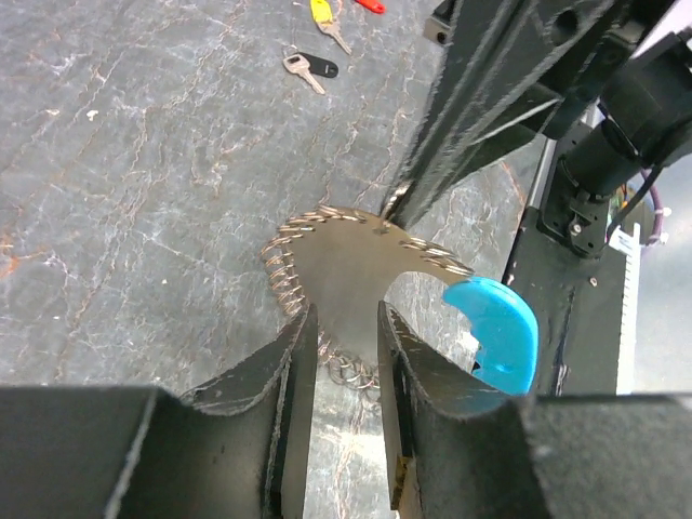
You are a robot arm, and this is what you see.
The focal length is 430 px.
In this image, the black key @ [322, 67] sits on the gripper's left.
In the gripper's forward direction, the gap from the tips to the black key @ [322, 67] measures 342 millimeters.
